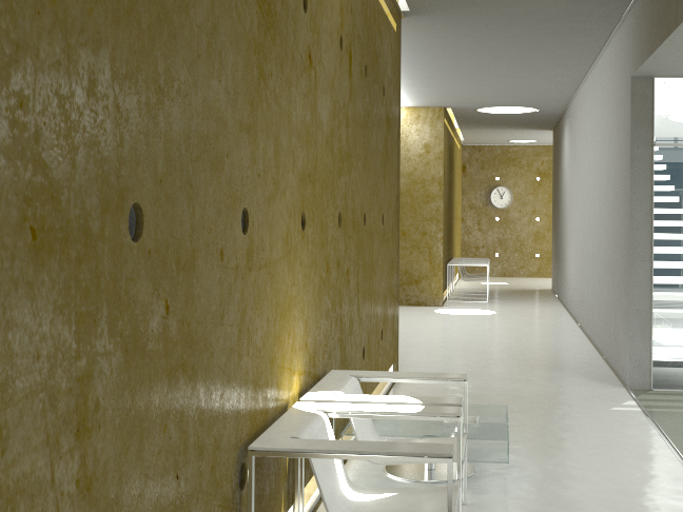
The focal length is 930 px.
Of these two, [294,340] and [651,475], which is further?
[651,475]

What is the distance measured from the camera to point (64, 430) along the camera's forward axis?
1983mm

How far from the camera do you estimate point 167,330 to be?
2.57 m

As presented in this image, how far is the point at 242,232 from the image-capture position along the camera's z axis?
11.0ft

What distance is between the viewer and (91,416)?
2.11 m

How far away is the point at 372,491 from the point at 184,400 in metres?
1.36

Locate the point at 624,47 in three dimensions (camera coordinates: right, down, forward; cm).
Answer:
(257, -189, 829)

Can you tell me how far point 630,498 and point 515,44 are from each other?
5946mm

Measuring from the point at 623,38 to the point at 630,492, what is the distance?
4.80m

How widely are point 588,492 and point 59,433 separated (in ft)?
12.1

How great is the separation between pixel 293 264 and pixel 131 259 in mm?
1829

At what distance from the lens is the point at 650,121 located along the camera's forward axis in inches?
310

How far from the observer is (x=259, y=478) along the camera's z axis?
3596 millimetres

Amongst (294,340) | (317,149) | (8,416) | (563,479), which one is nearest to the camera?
(8,416)

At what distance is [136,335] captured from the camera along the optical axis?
7.73 ft

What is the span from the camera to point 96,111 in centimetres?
209

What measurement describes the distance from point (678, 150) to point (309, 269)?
4651 mm

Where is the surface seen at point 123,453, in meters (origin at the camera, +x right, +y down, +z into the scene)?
(-0.52, 0.47, 2.29)

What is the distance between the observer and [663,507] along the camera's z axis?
4739 millimetres

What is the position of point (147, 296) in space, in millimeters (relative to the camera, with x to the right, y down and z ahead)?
(-493, 102, 2417)

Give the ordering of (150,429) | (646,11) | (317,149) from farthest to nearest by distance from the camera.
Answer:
(646,11) → (317,149) → (150,429)

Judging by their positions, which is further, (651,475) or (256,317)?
(651,475)
